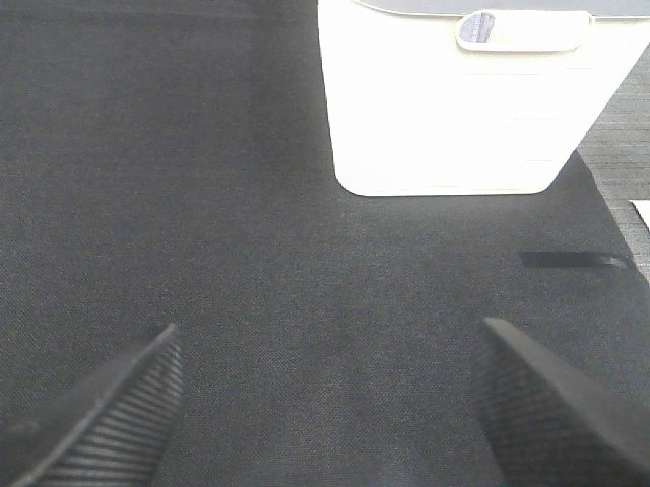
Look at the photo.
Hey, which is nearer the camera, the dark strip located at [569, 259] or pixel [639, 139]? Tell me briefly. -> That would be the dark strip located at [569, 259].
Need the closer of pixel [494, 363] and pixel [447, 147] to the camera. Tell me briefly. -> That's pixel [494, 363].
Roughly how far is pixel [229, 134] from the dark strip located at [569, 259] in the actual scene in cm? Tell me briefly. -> My estimate is 33.9 centimeters.
